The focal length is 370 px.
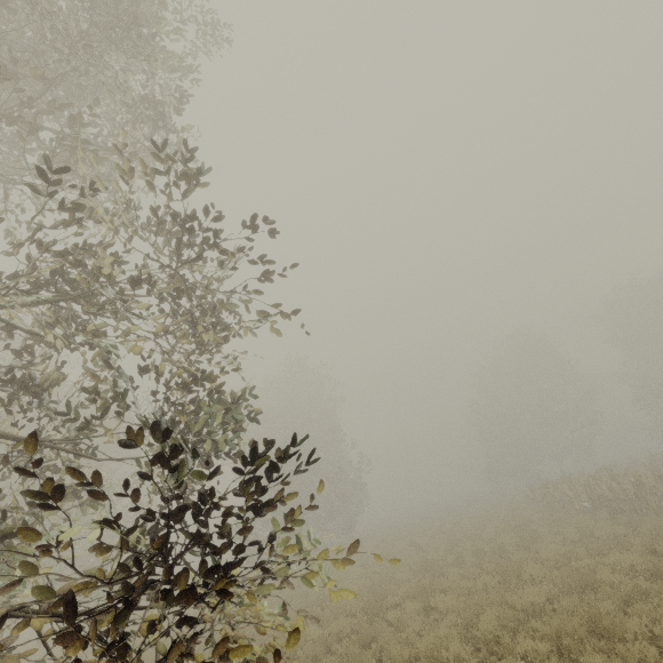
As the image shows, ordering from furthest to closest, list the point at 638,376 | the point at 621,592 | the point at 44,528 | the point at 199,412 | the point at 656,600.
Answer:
the point at 638,376 → the point at 621,592 → the point at 656,600 → the point at 199,412 → the point at 44,528

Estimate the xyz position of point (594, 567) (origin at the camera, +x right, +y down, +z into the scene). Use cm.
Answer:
(721, 648, 987)

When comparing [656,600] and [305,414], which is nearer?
[656,600]

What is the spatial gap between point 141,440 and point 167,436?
0.18m

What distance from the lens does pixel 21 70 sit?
812cm

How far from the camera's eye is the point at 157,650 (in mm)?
2488

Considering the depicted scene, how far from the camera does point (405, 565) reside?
15.9 m

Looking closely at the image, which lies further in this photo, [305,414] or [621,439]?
[621,439]

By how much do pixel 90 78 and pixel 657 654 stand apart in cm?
1466

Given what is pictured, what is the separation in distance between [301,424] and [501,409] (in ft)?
84.5

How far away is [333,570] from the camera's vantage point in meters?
18.9

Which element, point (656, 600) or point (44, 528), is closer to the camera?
point (44, 528)

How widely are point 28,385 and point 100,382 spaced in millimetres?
1310

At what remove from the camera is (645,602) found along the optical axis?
7.21 meters

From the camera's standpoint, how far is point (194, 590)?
2647 millimetres

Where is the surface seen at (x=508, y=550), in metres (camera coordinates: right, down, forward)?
(6.73, 8.38, 13.74)

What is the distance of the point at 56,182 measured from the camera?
3914 mm

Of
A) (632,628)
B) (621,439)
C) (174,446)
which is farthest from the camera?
(621,439)
